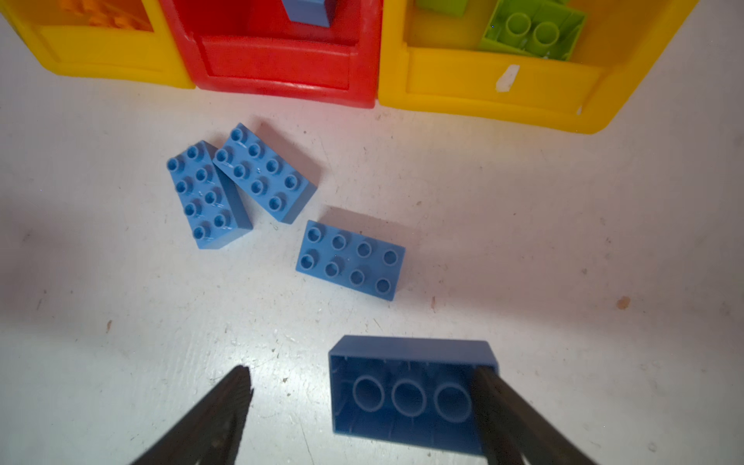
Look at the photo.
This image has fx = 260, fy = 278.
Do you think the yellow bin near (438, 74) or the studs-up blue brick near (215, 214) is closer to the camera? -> The yellow bin
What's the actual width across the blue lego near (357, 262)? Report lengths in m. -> 0.031 meters
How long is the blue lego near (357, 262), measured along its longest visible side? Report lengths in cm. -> 6.4 centimeters
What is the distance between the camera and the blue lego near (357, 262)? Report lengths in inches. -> 6.4 inches
